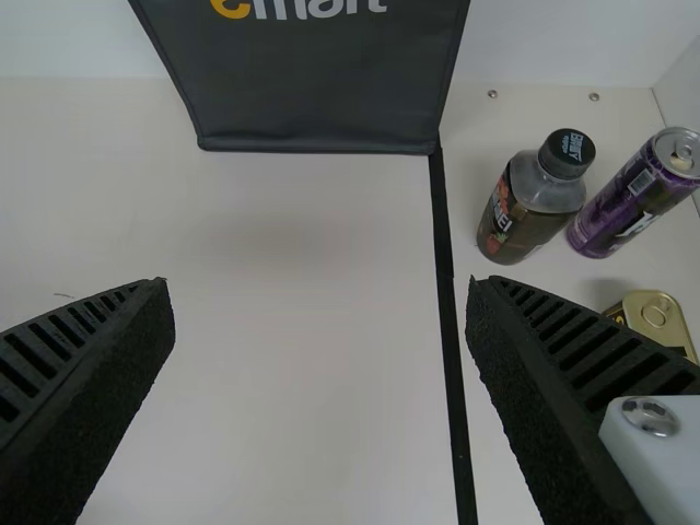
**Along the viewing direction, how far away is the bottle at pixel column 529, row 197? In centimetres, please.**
37.3 cm.

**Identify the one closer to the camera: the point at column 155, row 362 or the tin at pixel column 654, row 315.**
The point at column 155, row 362.

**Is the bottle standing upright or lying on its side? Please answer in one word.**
Upright

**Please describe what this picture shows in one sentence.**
Between the two black jaws of a gripper, a white surface is visible with a dark fabric item at the top, a black strip running down it, and a bottle, a drink can and a small tin on the right.

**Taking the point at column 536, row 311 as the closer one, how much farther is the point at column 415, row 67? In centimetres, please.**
33.9 cm.

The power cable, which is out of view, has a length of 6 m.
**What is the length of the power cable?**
The power cable is 6 m long.

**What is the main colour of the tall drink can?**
Purple

